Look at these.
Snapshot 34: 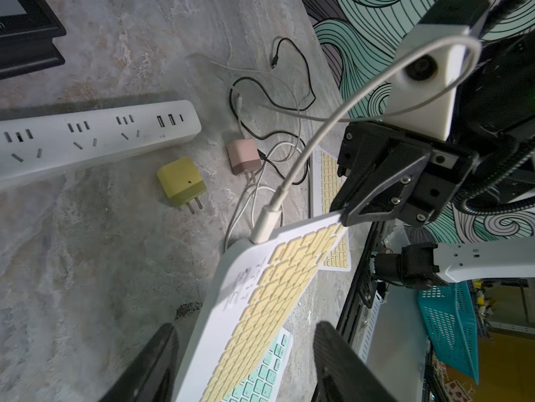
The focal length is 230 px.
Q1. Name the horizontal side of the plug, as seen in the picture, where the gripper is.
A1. right

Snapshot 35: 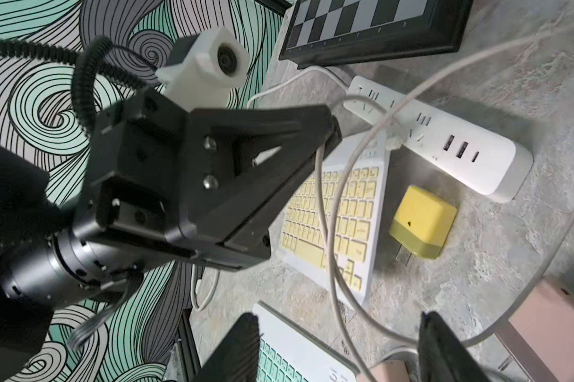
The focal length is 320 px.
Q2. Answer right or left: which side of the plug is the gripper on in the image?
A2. left

